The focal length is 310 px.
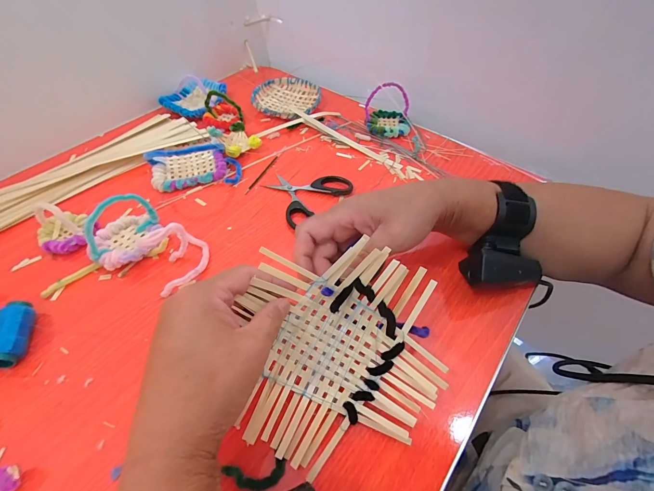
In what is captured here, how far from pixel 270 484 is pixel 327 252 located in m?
0.171

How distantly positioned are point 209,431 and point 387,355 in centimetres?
13.8

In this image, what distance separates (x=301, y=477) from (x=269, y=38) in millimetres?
703

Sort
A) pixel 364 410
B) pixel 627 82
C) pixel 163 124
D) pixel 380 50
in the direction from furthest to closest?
pixel 380 50
pixel 163 124
pixel 627 82
pixel 364 410

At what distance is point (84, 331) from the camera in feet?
0.929

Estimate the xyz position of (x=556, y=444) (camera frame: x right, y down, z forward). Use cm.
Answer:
(15.3, 13.2, 20.8)

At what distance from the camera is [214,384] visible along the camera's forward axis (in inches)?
6.46

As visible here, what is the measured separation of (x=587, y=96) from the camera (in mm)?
398

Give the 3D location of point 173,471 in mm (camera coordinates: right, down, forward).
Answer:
(-71, 104, 144)

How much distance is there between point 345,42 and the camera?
590 millimetres

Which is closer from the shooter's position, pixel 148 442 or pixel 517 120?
pixel 148 442

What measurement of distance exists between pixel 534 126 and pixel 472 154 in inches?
3.61

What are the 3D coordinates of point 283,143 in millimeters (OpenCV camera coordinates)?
(-64, -151, 462)

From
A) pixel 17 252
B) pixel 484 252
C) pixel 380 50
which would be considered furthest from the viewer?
pixel 380 50

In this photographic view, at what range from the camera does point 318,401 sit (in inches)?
9.43

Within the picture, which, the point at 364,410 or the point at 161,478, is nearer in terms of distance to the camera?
the point at 161,478

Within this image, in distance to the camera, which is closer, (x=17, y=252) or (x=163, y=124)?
(x=17, y=252)

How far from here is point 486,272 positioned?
275 millimetres

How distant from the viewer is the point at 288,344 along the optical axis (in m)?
0.245

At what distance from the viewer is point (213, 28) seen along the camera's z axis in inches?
21.67

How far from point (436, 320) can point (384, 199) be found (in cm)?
13.1

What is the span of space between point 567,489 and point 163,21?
78.0 cm

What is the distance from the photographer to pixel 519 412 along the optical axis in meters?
0.403
